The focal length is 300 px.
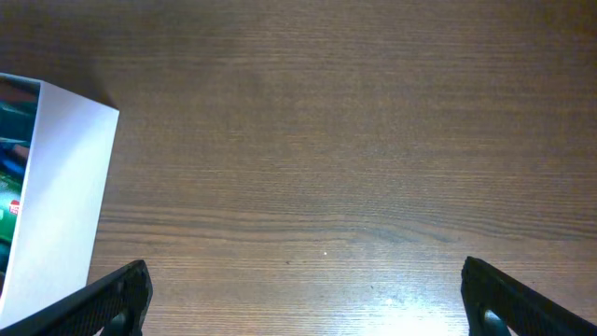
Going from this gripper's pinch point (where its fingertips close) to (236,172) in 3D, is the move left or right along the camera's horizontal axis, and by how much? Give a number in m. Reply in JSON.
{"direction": "left", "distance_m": 0.058}

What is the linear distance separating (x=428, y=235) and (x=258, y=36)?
0.262 m

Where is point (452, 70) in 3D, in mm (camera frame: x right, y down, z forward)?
(160, -98, 307)

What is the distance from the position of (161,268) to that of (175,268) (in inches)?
0.54

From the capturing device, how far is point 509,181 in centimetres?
30.4

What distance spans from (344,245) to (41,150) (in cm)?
26.0

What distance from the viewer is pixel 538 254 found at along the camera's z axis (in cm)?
30.2

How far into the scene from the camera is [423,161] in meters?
0.303

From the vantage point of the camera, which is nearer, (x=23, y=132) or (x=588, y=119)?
(x=23, y=132)

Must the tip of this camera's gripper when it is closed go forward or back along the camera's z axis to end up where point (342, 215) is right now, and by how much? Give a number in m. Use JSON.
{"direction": "forward", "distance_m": 0.205}

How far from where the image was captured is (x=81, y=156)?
0.834 feet

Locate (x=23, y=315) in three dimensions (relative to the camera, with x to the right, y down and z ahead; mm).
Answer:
(-200, 110, 221)

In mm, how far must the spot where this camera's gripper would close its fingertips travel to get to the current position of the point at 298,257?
210

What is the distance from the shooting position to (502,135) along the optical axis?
0.306 meters

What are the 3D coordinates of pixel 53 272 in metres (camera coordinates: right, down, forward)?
(-0.197, 0.086, 0.244)

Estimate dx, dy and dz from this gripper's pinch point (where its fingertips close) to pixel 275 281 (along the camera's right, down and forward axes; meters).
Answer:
(-0.020, 0.077, 0.201)

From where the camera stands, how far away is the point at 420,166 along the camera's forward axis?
30.3 cm

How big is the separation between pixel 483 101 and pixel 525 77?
52 millimetres

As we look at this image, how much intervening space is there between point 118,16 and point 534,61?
1.407 ft

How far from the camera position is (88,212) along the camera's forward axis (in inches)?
10.85

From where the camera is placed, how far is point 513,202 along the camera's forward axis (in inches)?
11.94

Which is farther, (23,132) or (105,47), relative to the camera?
(105,47)

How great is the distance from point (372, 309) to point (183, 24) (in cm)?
34.2

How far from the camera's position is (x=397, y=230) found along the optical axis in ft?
0.985
